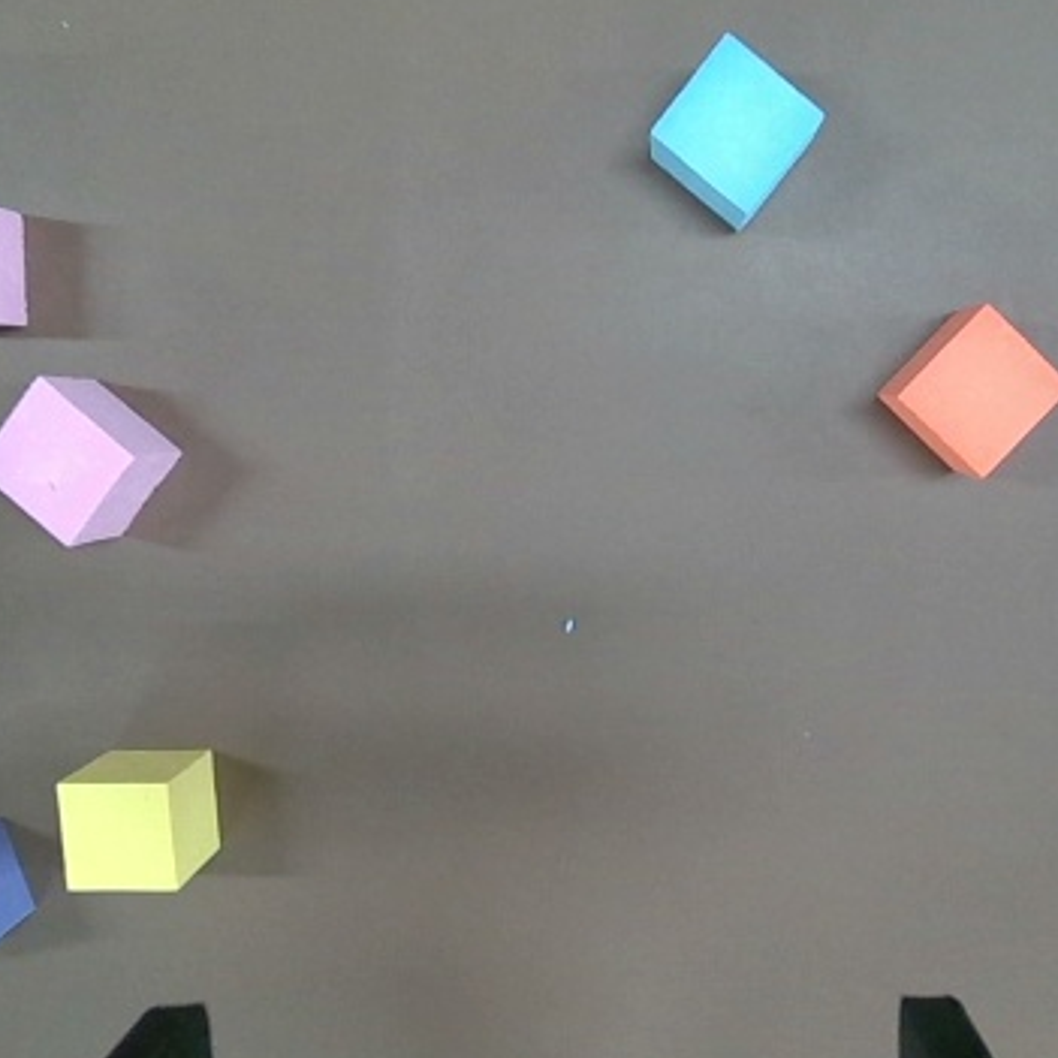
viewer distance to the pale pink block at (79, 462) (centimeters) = 58.3
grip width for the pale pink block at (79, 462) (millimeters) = 78
